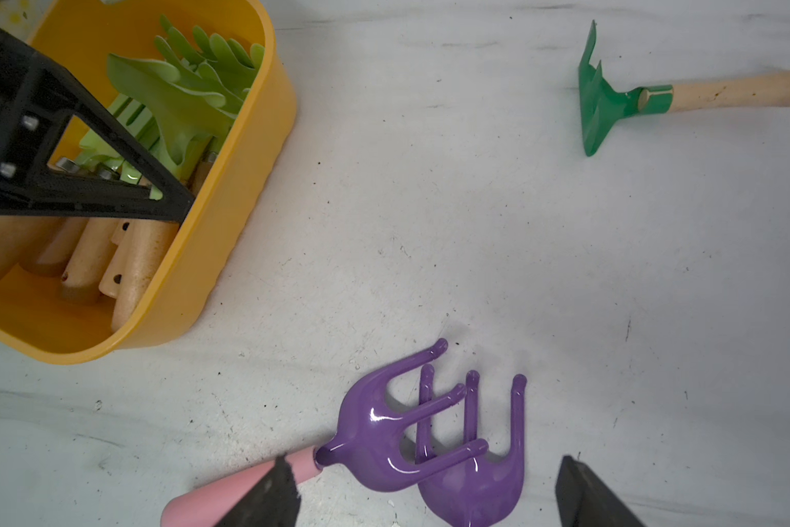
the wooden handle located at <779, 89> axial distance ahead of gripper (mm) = 202
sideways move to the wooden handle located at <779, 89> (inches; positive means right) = 9.2
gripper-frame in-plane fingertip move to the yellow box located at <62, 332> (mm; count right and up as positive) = [-227, -31]
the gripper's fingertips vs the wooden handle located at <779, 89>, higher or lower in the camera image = lower
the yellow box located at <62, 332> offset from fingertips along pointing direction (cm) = 11.2
